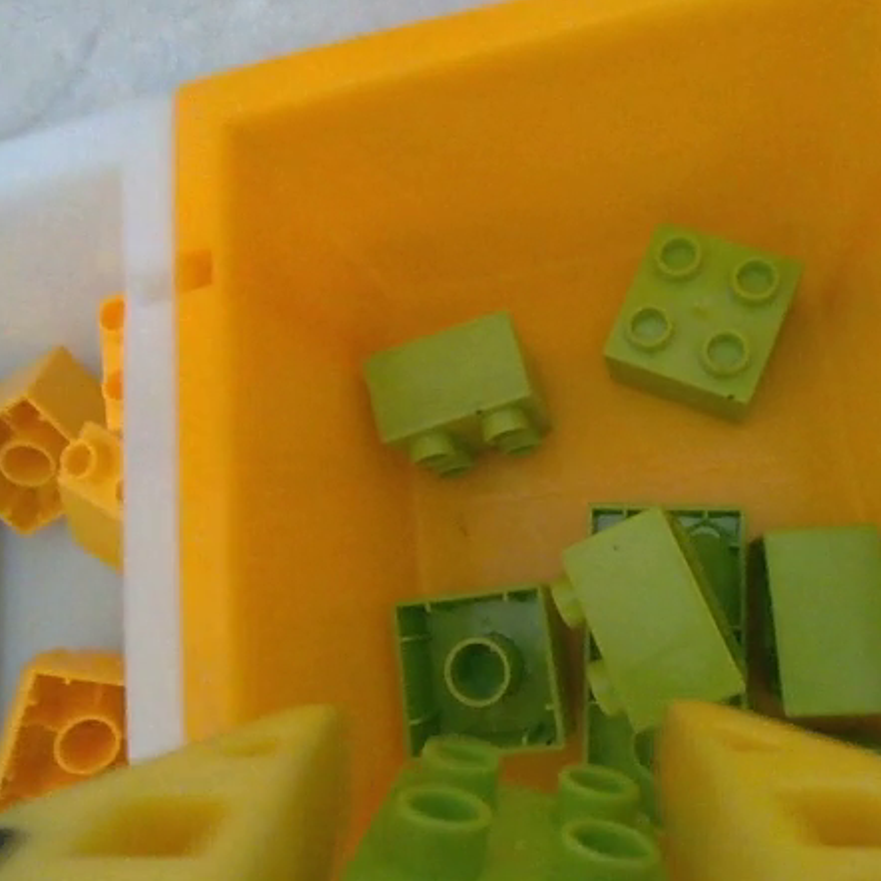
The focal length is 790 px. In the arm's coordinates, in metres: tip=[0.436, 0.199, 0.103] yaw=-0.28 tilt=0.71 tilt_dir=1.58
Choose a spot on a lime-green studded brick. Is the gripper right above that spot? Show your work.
Lime-green studded brick: at (499, 854)
Going straight down, the gripper lands at: (504, 742)
Gap right in the image: about 0.002 m
Gap up in the image: about -0.010 m
Image right, in the arm's axes = (cos(yaw), sin(yaw)) = (cos(-0.28), sin(-0.28)) = (0.961, -0.276)
Image up, in the arm's axes = (-sin(yaw), cos(yaw)) = (0.276, 0.961)
Move = gap right * image right + gap up * image up = 0.002 * (0.961, -0.276) + (-0.010) * (0.276, 0.961) = (-0.001, -0.010) m
Target = tip + move = (0.436, 0.199) + (-0.001, -0.010) = (0.435, 0.189) m
Distance to move = sqrt((-0.001)^2 + (-0.010)^2) = 0.010 m
Lined up (within 0.02 m)? 0.010 < 0.02, so yes
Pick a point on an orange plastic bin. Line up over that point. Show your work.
Orange plastic bin: at (519, 88)
Going straight down, the gripper lands at: (504, 742)
Gap right in the image: about 0.001 m
Gap up in the image: about 0.096 m
Image right, in the arm's axes = (cos(yaw), sin(yaw)) = (cos(-0.28), sin(-0.28)) = (0.961, -0.276)
Image up, in the arm's axes = (-sin(yaw), cos(yaw)) = (0.276, 0.961)
Move = gap right * image right + gap up * image up = 0.001 * (0.961, -0.276) + 0.096 * (0.276, 0.961) = (0.027, 0.092) m
Target = tip + move = (0.436, 0.199) + (0.027, 0.092) = (0.463, 0.291) m
Distance to move = sqrt(0.027^2 + 0.092^2) = 0.096 m
Lined up already (within 0.02 m)? 0.096 >= 0.02, so no
